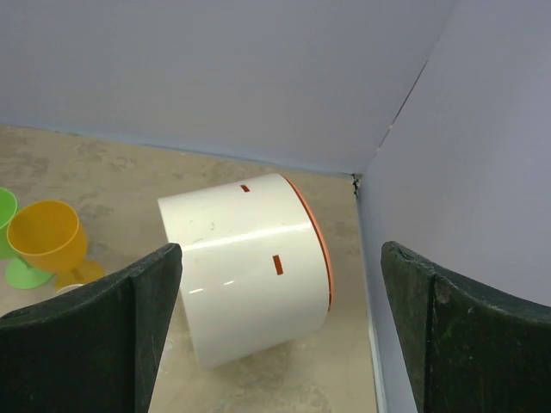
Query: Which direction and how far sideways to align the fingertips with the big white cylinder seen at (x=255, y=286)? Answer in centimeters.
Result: 2.7 centimeters to the left.
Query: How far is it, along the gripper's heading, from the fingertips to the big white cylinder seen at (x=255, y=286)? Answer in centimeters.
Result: Roughly 8.6 centimeters.
